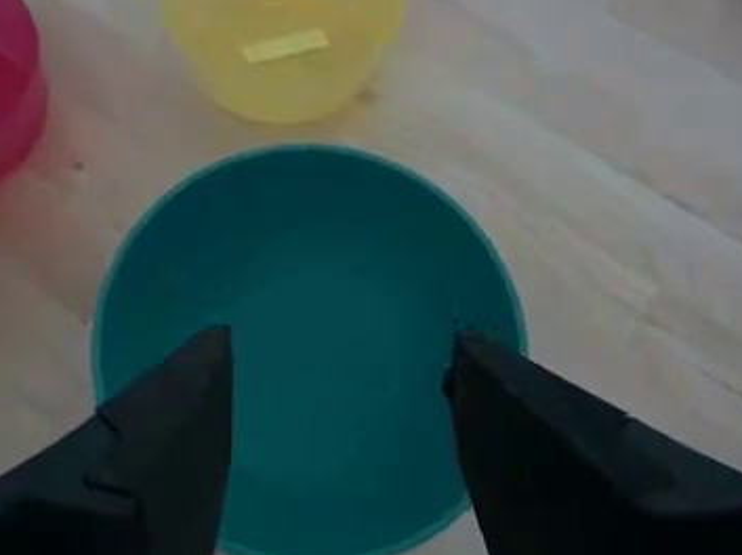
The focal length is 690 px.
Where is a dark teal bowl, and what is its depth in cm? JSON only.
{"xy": [307, 333], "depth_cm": 30.3}
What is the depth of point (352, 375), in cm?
29.4
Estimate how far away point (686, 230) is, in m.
0.336
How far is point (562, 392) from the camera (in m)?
0.078
